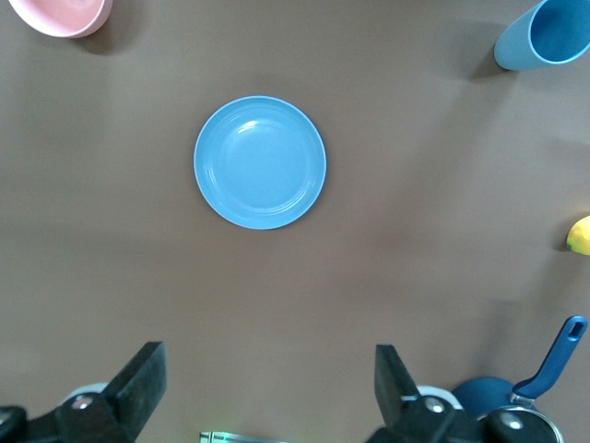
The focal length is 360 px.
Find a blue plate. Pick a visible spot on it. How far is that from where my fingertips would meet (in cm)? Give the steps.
Where the fingertips would meet: pixel (273, 352), depth ≈ 16.4 cm
Blue plate: pixel (259, 149), depth ≈ 54.6 cm
Ahead = object depth − fingertip depth = 54.6 − 16.4 = 38.2 cm
Right of the fingertips ≈ -4.7 cm
Down from the fingertips ≈ -17.1 cm
Distance = √(ahead² + right² + down²) = √(38.2² + (-4.7)² + (-17.1)²) = 42.1 cm
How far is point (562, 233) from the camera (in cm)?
56.9
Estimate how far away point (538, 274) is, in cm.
58.6
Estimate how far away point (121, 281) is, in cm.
60.9
